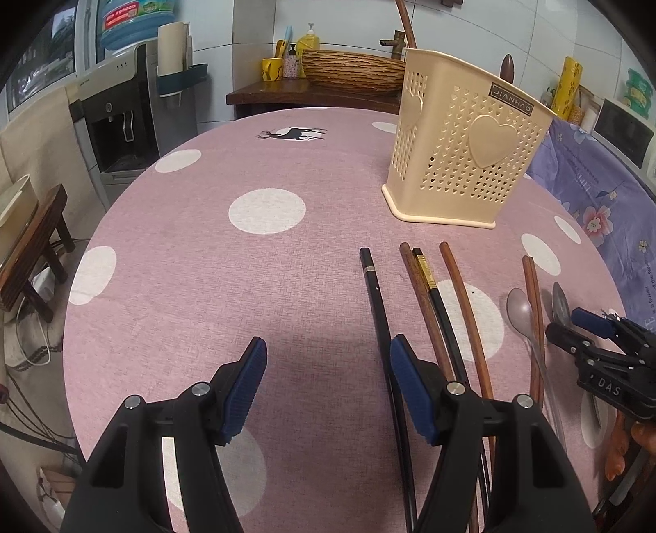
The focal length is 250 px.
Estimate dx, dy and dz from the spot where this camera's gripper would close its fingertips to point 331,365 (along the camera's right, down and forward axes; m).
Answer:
(0.002, 0.017, 0.007)

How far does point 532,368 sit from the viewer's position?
0.136 meters

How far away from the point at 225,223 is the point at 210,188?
0.068 metres

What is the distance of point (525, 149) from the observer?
157 millimetres

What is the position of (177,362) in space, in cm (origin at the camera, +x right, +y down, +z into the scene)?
(-9.1, 5.3, 12.5)

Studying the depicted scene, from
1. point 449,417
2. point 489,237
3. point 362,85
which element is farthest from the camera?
point 362,85

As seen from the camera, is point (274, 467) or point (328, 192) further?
point (328, 192)

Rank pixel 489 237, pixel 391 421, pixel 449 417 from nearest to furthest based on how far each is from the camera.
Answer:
pixel 449 417 < pixel 391 421 < pixel 489 237

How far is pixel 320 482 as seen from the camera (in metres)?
0.095

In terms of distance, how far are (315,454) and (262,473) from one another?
3.0cm

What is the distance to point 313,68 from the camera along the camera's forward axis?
1.960 feet

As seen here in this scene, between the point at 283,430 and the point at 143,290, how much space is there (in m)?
0.141

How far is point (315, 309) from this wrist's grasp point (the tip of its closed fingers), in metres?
0.033

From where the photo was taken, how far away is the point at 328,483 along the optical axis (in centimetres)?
9.5

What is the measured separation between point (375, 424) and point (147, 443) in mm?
110

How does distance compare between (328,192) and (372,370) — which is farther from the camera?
(328,192)

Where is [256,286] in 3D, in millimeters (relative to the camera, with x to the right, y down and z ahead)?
(-49, 8, 166)

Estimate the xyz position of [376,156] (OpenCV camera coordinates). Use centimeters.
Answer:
(6.6, -16.3, 31.5)

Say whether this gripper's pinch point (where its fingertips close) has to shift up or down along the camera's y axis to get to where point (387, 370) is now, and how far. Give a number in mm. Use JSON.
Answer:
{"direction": "down", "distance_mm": 20}

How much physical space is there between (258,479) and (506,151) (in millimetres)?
295

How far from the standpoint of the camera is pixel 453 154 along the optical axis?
0.172 meters

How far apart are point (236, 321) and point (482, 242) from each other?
23.5cm

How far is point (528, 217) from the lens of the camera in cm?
27.8

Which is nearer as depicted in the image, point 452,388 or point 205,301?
point 452,388

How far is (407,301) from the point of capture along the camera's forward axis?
6.66 inches

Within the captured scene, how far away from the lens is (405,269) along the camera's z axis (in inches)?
7.41

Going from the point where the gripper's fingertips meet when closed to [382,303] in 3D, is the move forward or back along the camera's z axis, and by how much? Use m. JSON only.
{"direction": "forward", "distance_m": 0.033}
